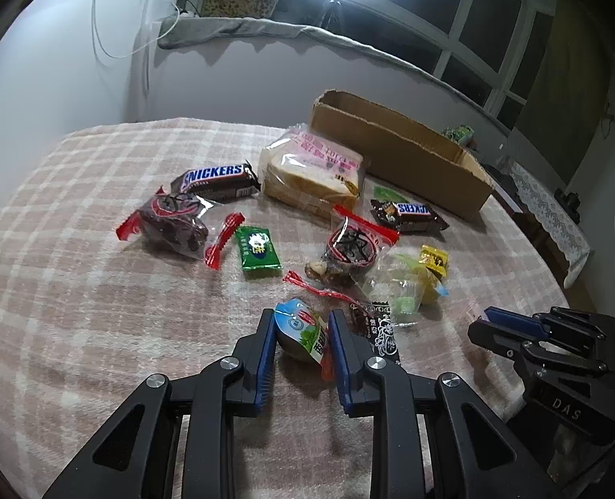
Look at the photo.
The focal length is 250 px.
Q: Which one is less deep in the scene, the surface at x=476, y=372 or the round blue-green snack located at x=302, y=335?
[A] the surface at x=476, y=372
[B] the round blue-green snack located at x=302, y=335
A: [B] the round blue-green snack located at x=302, y=335
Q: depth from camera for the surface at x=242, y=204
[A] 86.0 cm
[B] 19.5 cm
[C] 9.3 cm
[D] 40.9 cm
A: [B] 19.5 cm
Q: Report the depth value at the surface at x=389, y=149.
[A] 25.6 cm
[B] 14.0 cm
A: [A] 25.6 cm
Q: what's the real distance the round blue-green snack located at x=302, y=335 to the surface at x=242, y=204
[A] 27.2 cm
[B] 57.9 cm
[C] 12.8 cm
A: [C] 12.8 cm
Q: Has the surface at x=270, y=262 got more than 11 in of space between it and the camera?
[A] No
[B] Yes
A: [A] No
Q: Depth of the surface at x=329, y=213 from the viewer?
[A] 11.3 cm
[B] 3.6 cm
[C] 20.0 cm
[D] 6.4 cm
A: [C] 20.0 cm
